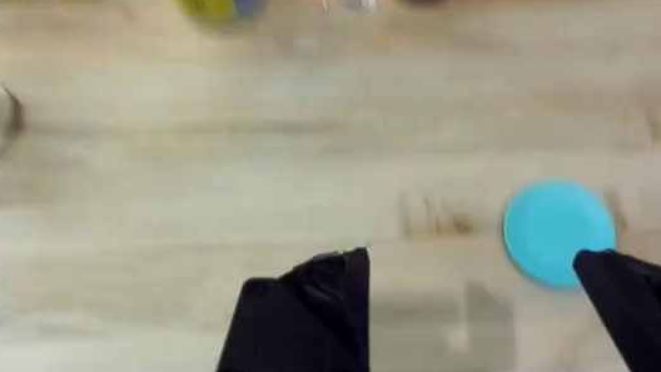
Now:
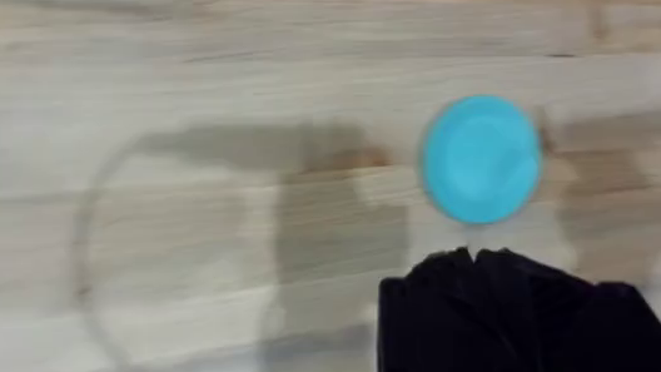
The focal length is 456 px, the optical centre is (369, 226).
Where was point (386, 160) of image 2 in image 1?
[470, 230]
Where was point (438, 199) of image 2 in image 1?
[518, 264]
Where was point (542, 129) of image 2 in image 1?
[614, 209]
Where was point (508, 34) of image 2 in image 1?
[573, 133]
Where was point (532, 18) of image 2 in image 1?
[594, 120]
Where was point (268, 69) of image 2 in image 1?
[377, 160]
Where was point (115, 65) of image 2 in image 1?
[272, 158]
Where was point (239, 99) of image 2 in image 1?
[354, 181]
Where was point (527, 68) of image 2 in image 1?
[593, 158]
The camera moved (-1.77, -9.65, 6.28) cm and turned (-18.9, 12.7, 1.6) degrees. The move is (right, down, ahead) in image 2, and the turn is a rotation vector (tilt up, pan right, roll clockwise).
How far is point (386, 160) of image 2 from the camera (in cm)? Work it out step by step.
Same point in image 1: (470, 230)
Lens distortion: small
Without the rotation = (470, 230) rotated by (18.9, -12.7, -1.6) degrees = (367, 74)
Disparity in y = 74 - 160 = -86 px
Pixels from centre = 74 - 226 = -152 px
Depth = (focal length * move down - pixels from centre * move ahead) / disparity = (456 * (-9.65) - (-152) * 6.28) / (-86) = (-4400.4 - (-954.56)) / (-86) = -3445.84 / (-86) = 40.1 cm
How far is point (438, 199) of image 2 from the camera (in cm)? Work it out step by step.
Same point in image 1: (518, 264)
Lens distortion: small
Without the rotation = (518, 264) rotated by (18.9, -12.7, -1.6) degrees = (413, 110)
Disparity in y = 110 - 199 = -89 px
Pixels from centre = 110 - 226 = -116 px
Depth = (focal length * move down - pixels from centre * move ahead) / disparity = (456 * (-9.65) - (-116) * 6.28) / (-89) = (-4400.4 - (-728.48)) / (-89) = -3671.92 / (-89) = 41.3 cm
